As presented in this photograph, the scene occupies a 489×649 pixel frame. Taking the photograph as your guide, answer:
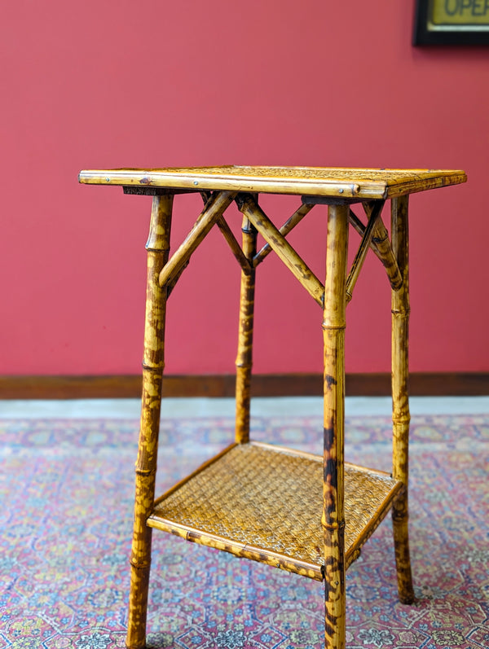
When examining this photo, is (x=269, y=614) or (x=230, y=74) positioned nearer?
(x=269, y=614)

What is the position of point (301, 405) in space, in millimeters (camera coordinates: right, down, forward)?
(249, 359, 2816)

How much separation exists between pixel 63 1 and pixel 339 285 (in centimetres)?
199

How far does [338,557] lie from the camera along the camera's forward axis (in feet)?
4.06

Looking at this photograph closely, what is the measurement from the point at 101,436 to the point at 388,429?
1168 mm

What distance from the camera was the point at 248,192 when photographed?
1.21 metres

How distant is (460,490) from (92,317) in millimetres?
1639

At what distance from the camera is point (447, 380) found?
2.86 metres

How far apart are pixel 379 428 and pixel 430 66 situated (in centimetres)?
148

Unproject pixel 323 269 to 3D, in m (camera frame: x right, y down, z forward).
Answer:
(0.33, -0.23, 2.71)

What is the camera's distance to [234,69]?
8.36 feet

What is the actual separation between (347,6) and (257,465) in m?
1.84

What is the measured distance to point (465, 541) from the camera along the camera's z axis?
6.26ft

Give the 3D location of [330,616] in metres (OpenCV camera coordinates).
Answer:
(0.17, 0.58, 1.26)

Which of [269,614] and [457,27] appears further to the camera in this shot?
[457,27]

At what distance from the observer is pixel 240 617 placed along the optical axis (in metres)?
1.61

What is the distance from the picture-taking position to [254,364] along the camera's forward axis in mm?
2848

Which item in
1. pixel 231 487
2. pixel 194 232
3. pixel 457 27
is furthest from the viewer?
pixel 457 27

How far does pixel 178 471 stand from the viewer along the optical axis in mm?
2312

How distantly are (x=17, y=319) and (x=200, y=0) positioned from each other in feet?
4.96

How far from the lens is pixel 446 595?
1.69 m

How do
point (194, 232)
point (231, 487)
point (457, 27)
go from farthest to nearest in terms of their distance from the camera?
point (457, 27), point (231, 487), point (194, 232)

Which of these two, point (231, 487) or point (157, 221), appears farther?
point (231, 487)
